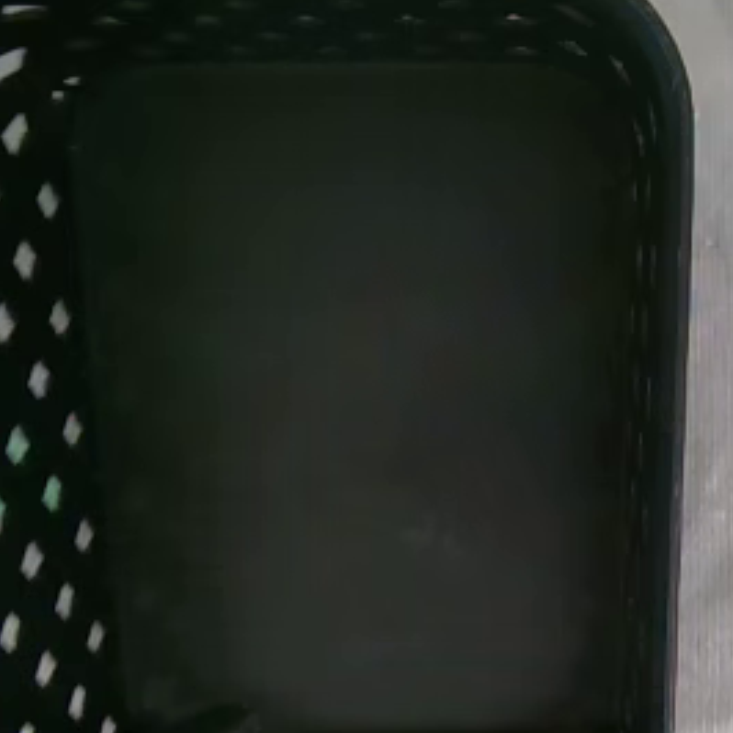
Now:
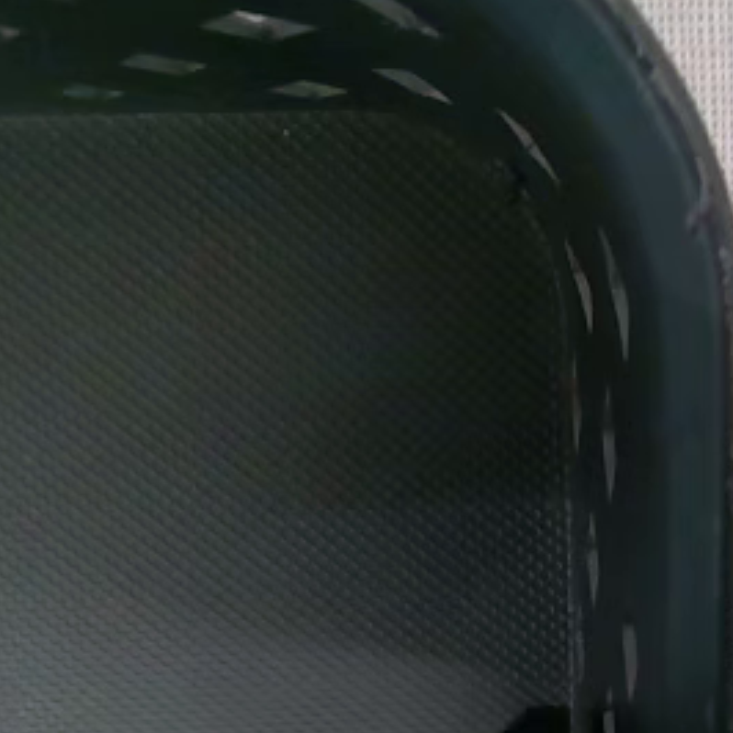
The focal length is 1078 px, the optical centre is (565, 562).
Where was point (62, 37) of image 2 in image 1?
[436, 25]
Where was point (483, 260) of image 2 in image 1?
[592, 138]
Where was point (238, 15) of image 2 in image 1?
[509, 16]
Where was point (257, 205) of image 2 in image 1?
[487, 108]
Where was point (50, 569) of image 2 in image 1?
[370, 288]
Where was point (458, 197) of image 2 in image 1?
[582, 106]
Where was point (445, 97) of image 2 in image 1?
[584, 53]
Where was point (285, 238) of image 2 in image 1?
[499, 124]
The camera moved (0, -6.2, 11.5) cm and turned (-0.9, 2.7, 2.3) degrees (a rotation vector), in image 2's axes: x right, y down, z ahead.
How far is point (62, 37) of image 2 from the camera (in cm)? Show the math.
Match in image 1: (436, 25)
Lens distortion: too large to triangulate
Depth ≈ 7.6 cm
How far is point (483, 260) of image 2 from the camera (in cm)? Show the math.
Match in image 1: (592, 138)
Lens distortion: small
Corrected for the turn = (592, 138) rotated by (0.9, -2.7, -2.3) degrees = (524, 118)
Parallax in y = 118 - 260 = -142 px
Pixels from centre = 118 - 562 = -444 px
Depth = (focal length · move down - pixels from centre · move ahead) / parallax = (1078 · (-6.2) - (-444) · 11.5) / (-142) = (-6683.6 - (-5106)) / (-142) = -1577.6 / (-142) = 11.1 cm
